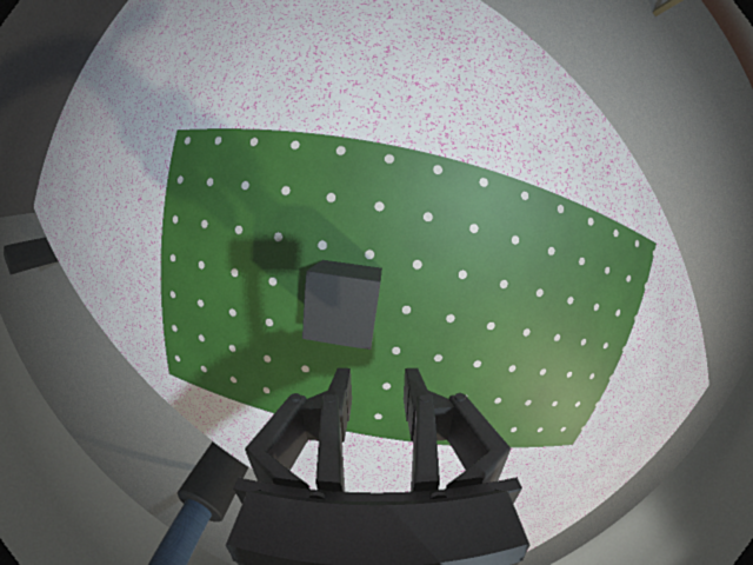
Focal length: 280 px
The TCP must translate sideways to align with the block, by 0.02 m to the left.
My fingers reach the surface at 434,243 once I move 0.04 m to the right, 0.07 m up and 0.08 m forward.
Distance from the claw tips to the surface at 631,424 is estimated at 0.41 m.
On the wrist cam picture, the block is away from where the fingers aim, vertically, by 0.03 m up.
With respect to the fingers, the surface at 208,359 is located on the left.
The block appears at a camera distance of 0.17 m.
